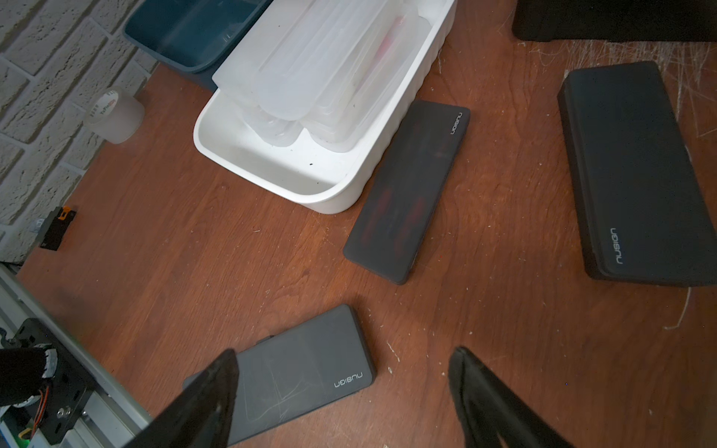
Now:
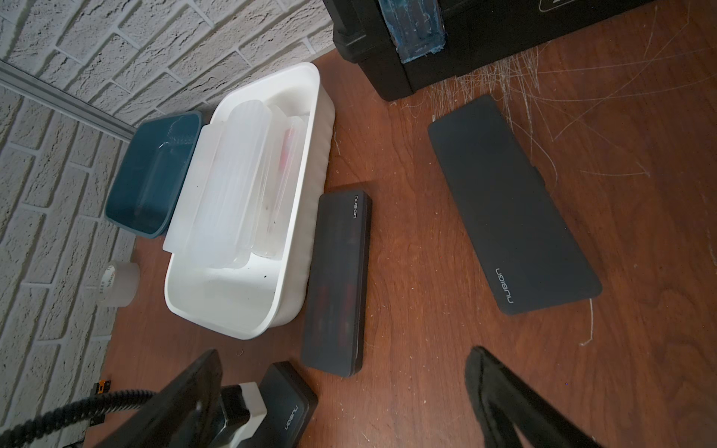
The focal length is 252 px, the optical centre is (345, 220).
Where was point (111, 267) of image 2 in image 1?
[113, 92]
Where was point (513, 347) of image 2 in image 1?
[588, 310]
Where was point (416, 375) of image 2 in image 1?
[468, 306]
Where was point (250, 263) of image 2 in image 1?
[296, 145]
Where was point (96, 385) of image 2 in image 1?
[59, 210]
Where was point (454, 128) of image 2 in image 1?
[601, 83]
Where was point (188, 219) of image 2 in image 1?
[257, 57]
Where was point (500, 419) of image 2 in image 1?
on the gripper
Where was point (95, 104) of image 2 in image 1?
out of view
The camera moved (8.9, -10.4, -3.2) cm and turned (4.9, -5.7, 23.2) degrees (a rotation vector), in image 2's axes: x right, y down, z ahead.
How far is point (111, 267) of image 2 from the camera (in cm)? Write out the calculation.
Same point in image 1: (113, 92)
Lens distortion: small, but non-square pixels can throw off triangulation
Depth ≈ 58.2 cm
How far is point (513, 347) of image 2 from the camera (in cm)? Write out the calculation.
Same point in image 1: (588, 310)
Lens distortion: small, but non-square pixels can throw off triangulation
Depth ≈ 21.3 cm
